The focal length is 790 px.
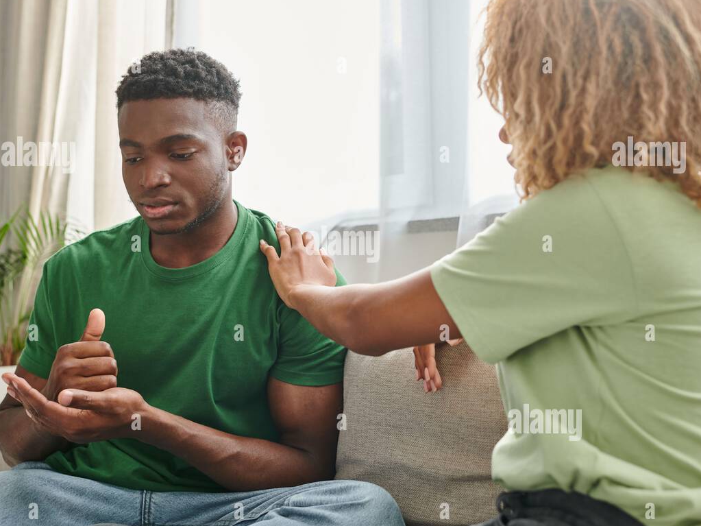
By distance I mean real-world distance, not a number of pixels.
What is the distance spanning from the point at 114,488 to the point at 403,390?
0.53m

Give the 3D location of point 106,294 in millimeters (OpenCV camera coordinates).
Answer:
(-449, 58, 1448)

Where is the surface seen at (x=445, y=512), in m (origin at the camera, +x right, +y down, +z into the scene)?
(0.16, 0.42, 1.32)

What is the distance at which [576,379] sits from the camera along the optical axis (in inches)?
36.6

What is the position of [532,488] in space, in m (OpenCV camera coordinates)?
(0.22, 0.27, 0.94)

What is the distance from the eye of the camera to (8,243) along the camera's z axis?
3032mm

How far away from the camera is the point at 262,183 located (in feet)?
7.97

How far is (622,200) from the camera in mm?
902

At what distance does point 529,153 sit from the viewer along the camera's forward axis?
951 millimetres

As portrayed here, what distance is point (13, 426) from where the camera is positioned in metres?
1.43

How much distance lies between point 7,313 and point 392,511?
2.03 metres

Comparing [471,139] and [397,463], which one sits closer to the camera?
[397,463]

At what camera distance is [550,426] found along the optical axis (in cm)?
91

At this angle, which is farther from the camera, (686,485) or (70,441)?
(70,441)

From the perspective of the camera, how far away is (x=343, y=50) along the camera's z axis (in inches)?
86.8

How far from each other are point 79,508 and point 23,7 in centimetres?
222

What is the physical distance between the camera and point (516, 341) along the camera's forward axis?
0.92 metres

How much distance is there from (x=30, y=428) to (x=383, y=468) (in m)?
0.64

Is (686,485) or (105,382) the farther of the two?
(105,382)

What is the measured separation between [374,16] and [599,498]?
158 centimetres

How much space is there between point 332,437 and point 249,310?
284 mm

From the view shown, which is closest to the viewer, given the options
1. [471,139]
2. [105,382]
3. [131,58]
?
[105,382]

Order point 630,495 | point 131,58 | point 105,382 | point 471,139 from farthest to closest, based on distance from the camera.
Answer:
point 131,58, point 471,139, point 105,382, point 630,495
